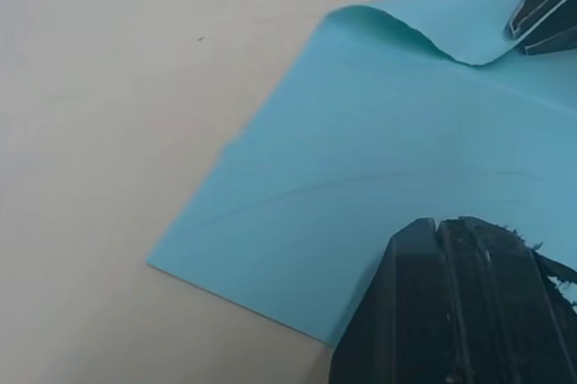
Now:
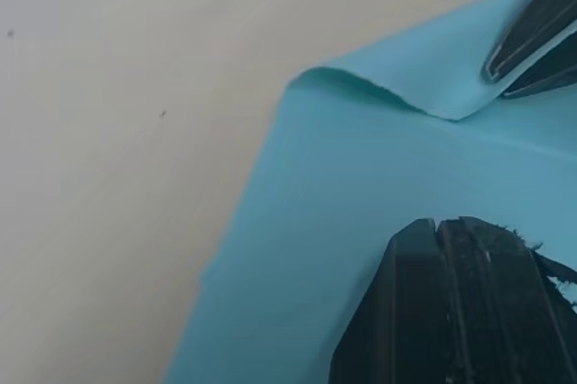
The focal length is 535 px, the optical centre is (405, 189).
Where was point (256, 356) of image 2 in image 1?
[262, 268]
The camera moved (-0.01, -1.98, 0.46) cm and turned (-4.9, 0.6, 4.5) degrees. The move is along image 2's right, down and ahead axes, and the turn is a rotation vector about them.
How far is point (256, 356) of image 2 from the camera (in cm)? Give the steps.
Same point in image 1: (262, 268)
Lens distortion: small
Corrected for the turn = (262, 268) rotated by (4.9, -0.6, -4.5) degrees = (262, 233)
Shift in y = 233 - 356 = -123 px
Pixels from centre = 233 - 189 = 44 px
Depth = (focal length * move down - pixels from centre * move ahead) / shift = (535 * (-1.98) - 44 * 0.46) / (-123) = (-1059.3 - 20.24) / (-123) = -1079.54 / (-123) = 8.8 cm
